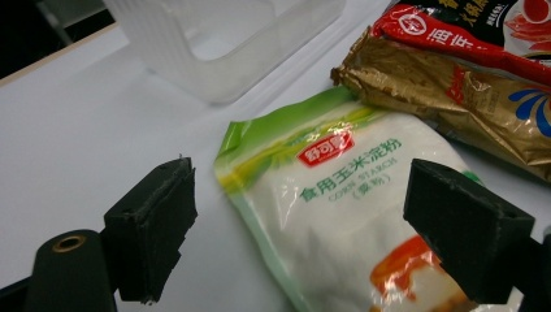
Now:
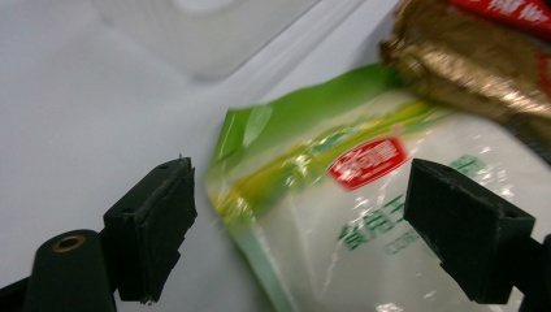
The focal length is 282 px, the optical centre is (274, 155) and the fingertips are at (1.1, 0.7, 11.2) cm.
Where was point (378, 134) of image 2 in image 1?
[333, 131]
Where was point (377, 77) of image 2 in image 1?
[339, 95]
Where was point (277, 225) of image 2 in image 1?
[260, 191]
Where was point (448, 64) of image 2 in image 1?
[377, 79]
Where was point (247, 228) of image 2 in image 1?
[241, 195]
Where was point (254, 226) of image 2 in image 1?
[245, 194]
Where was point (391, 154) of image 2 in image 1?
[341, 143]
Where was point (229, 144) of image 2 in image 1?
[230, 144]
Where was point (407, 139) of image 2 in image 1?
[353, 133]
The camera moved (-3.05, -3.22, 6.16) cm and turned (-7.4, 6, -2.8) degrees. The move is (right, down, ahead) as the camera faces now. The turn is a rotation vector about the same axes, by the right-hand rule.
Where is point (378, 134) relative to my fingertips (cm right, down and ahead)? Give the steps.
Match in image 1: (333, 131)
Lens distortion: small
Corrected for the turn = (333, 131) rotated by (7.4, -6, 2.8) degrees = (306, 97)
Shift in x = 306 − 378 = -72 px
Pixels from centre = 306 − 274 = 32 px
Depth = (focal length × move right − pixels from centre × move ahead) / shift = (282 × (-3.05) − 32 × 6.16) / (-72) = (-860.1 − 197.12) / (-72) = -1057.22 / (-72) = 14.7 cm
Right of the camera = (x − centre x) × depth / focal length = (378 − 274) × 14.7 / 282 = 5.4 cm
Down from the camera = (y − centre y) × depth / focal length = (134 − 155) × 14.7 / 282 = -1.1 cm
From the fingertips = (right, down, depth) − fingertips = (5.4, -1.1, 14.7) − (1.1, 0.7, 11.2) = (4.3, -1.8, 3.5) cm
Between the fingers? no
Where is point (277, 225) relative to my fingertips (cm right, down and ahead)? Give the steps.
Match in image 1: (260, 191)
Lens distortion: small
Corrected for the turn = (260, 191) rotated by (7.4, -6, 2.8) degrees = (229, 153)
Shift in y = 153 − 225 = -72 px
Pixels from centre = 153 − 155 = -2 px
Depth = (focal length × move down − pixels from centre × move ahead) / shift = (282 × (-3.22) − (-2) × 6.16) / (-72) = (-908.04 − (-12.32)) / (-72) = -895.72 / (-72) = 12.4 cm
Right of the camera = (x − centre x) × depth / focal length = (277 − 274) × 12.4 / 282 = 0.1 cm
Down from the camera = (y − centre y) × depth / focal length = (225 − 155) × 12.4 / 282 = 3.1 cm
From the fingertips = (right, down, depth) − fingertips = (0.1, 3.1, 12.4) − (1.1, 0.7, 11.2) = (-1.0, 2.4, 1.2) cm
Between the fingers? no
